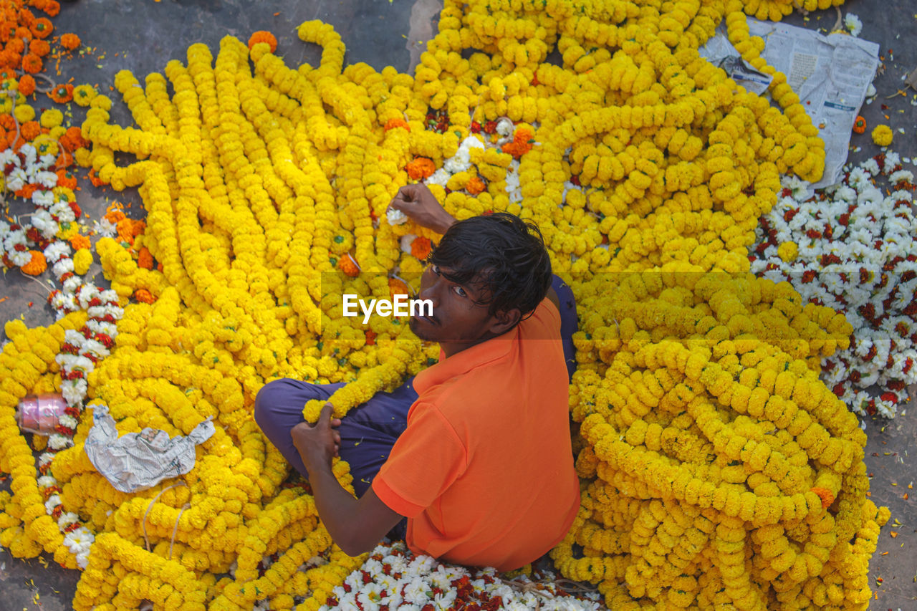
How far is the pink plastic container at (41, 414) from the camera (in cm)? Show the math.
Edge pixels: (17, 407), (66, 407)
Actual size ~ 19.5 cm
Size in pixels = 66 - 17 = 49 px
Focal length ~ 640 px
Distance = focal length * actual size / size in pixels = 640 * 19.5 / 49 = 254.7 cm
